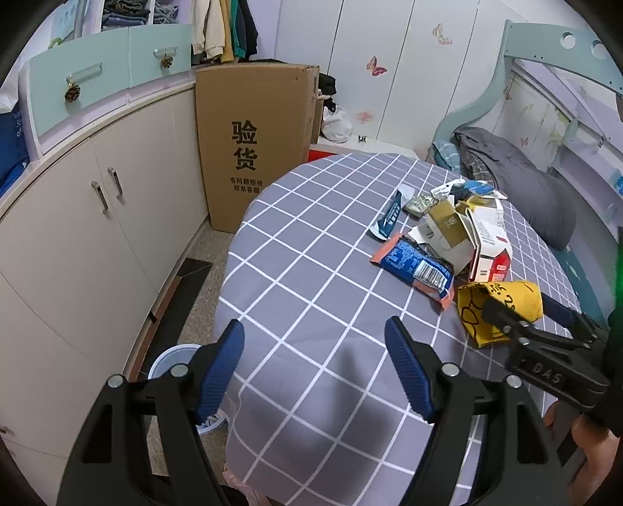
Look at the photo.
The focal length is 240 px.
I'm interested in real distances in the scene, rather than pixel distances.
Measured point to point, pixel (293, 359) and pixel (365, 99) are 1538 millimetres apart.
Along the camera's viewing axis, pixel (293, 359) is 149 millimetres out.
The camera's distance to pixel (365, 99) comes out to 1213 millimetres.
